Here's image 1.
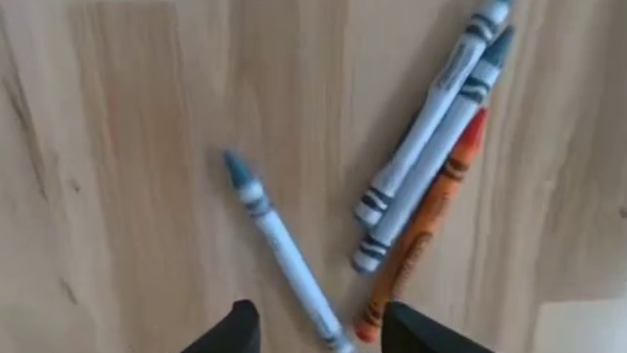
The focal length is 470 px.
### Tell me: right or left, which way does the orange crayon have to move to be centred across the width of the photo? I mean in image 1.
Left.

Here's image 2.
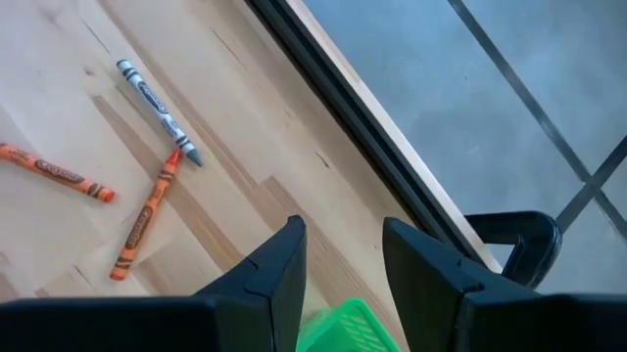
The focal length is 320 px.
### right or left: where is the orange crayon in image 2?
Left.

